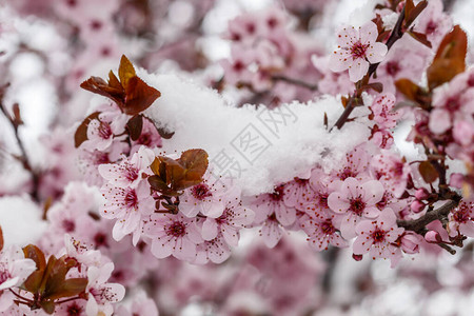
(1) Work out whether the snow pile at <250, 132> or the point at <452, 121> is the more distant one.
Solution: snow pile at <250, 132>
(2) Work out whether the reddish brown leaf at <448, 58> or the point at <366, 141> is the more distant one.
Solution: point at <366, 141>
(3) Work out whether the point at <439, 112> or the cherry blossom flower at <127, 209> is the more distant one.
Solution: cherry blossom flower at <127, 209>
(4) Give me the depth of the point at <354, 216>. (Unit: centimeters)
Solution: 27.2
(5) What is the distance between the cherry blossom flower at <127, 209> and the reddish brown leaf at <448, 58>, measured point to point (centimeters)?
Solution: 12.8
